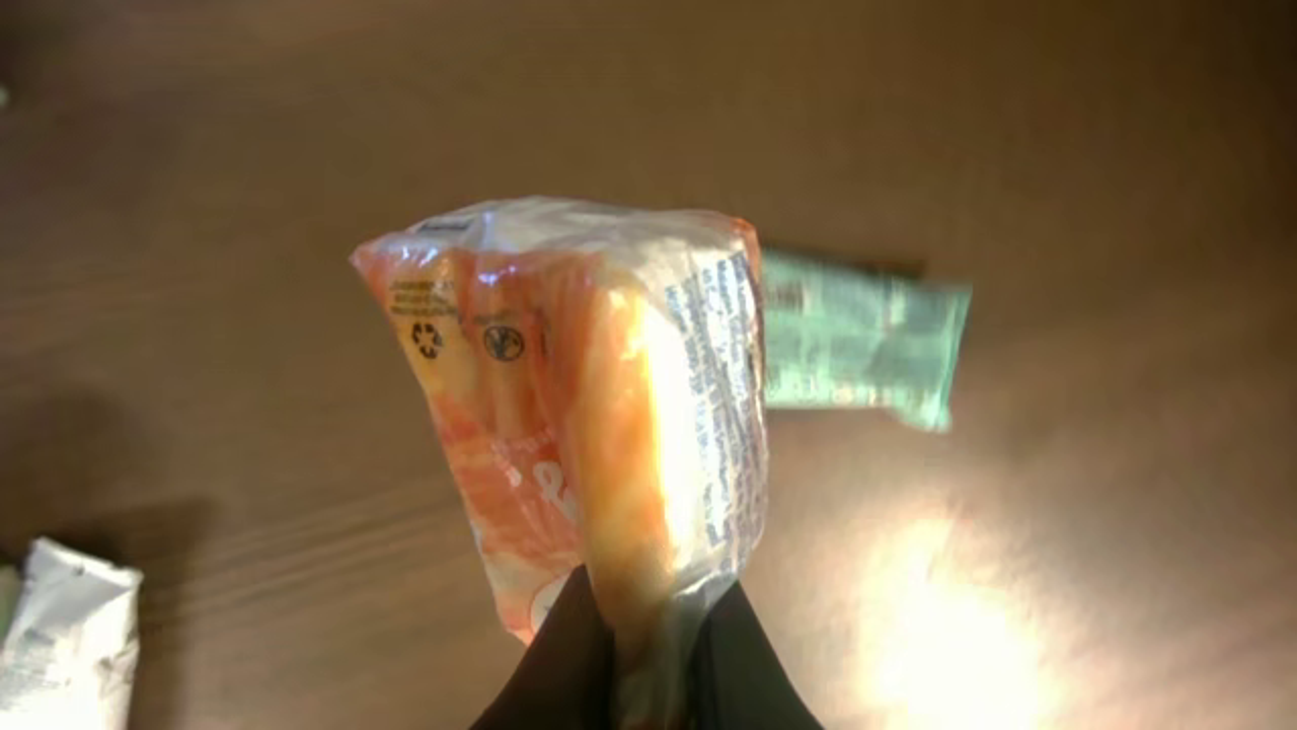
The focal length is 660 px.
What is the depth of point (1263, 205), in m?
0.399
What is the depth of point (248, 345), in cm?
35.0
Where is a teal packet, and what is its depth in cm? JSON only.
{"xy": [862, 355], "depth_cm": 37.8}
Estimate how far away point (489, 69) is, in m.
0.352
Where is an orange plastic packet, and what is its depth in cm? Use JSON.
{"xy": [588, 424], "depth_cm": 7.4}
